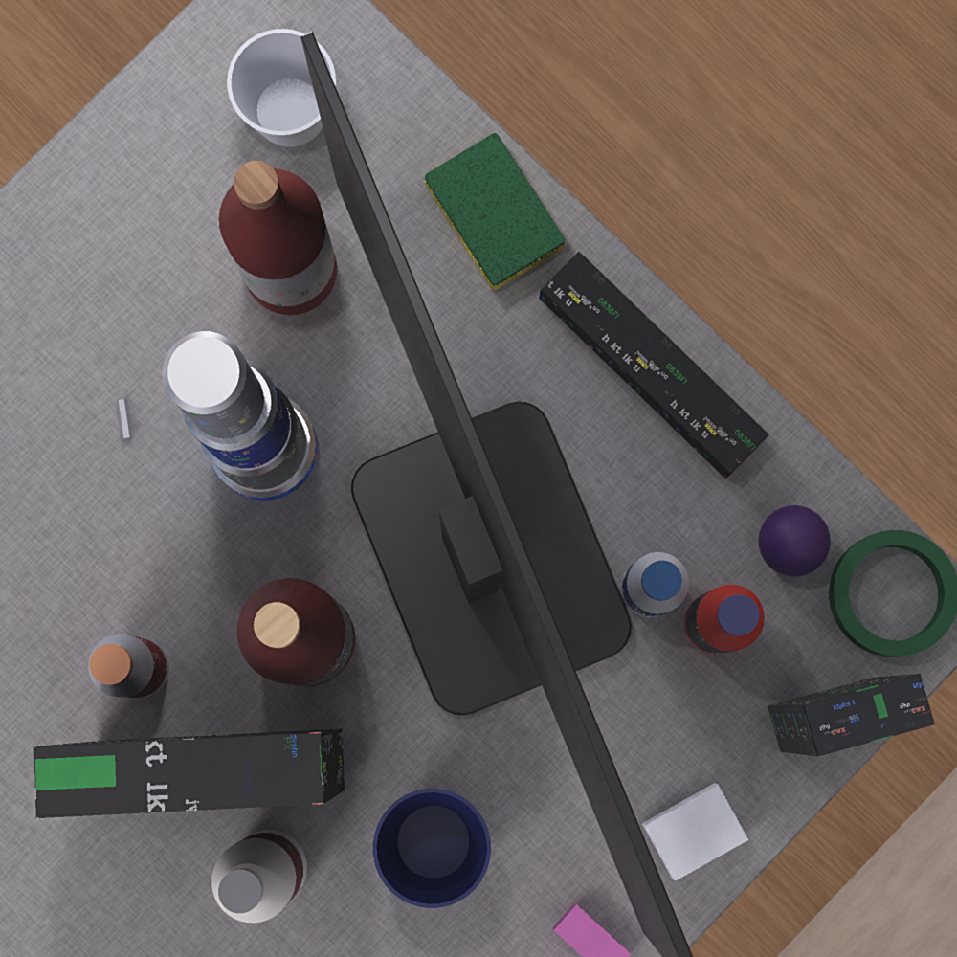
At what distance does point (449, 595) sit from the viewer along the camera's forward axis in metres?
1.78

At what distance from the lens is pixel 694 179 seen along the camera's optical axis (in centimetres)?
276.5

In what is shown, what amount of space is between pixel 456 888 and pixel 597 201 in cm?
125.8

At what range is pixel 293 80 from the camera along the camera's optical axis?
182.5 centimetres

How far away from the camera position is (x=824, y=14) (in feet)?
9.15

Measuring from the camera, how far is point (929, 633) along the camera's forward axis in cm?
176.1

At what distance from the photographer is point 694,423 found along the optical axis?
1763 mm

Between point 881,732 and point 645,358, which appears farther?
point 645,358

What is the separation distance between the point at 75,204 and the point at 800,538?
25.46 inches

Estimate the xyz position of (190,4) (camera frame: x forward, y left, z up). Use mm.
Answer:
(1835, 238, 392)

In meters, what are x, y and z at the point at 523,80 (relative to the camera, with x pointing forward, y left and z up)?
(2.777, -0.057, 0.497)

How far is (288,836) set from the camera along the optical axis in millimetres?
1751

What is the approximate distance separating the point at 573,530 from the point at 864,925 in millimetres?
847

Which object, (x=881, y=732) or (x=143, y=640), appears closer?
(x=881, y=732)

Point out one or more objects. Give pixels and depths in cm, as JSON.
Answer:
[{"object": "bottle", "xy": [655, 585], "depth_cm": 167.6}, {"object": "box", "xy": [189, 773], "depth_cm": 151.2}]

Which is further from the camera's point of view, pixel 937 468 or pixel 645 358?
pixel 937 468

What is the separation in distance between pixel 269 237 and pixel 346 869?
515mm

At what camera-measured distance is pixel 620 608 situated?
1775 mm
